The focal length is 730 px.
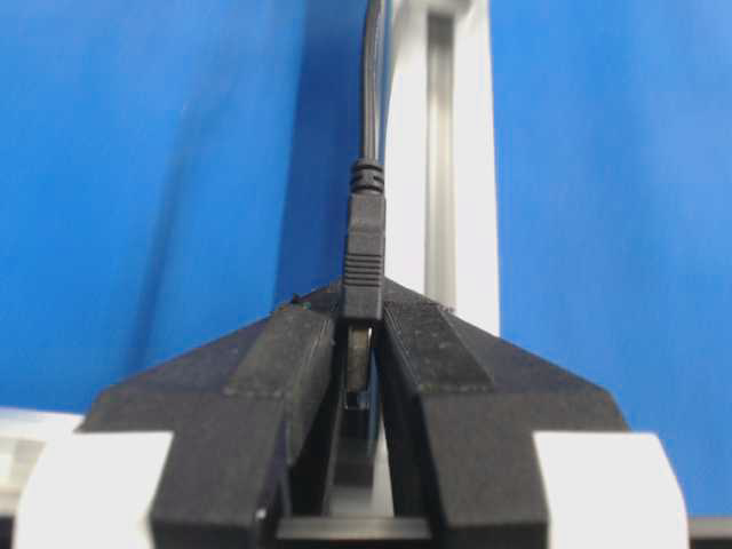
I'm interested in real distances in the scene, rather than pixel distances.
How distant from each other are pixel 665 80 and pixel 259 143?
0.146m

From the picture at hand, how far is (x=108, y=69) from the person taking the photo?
212 millimetres

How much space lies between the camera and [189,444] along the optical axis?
0.222 feet

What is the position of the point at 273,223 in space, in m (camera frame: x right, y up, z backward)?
(-0.022, 0.013, -0.202)

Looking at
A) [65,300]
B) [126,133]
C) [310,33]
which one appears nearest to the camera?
[65,300]

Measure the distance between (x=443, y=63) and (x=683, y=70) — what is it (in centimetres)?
10.5

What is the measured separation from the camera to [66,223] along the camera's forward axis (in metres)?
0.191

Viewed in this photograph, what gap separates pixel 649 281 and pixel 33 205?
0.577ft

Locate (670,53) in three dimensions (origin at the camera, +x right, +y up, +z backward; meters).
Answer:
(0.114, 0.078, -0.259)

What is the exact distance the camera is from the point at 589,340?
0.676 feet

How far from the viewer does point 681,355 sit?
0.688ft

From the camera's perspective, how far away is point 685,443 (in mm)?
198

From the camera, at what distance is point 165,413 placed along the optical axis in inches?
2.83

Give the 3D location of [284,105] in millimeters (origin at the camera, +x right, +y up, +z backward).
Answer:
(-21, 49, -218)

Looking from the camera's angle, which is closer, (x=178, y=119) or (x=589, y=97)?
(x=178, y=119)

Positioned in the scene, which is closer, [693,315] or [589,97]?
[693,315]

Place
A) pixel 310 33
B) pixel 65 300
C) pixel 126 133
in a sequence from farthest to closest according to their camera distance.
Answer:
1. pixel 310 33
2. pixel 126 133
3. pixel 65 300

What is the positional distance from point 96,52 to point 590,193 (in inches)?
6.13

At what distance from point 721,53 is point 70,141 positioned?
0.742 ft

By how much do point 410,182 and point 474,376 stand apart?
109mm

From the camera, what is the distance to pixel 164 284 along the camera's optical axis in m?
0.189

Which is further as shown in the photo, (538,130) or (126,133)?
(538,130)

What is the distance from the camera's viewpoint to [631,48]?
0.257 m
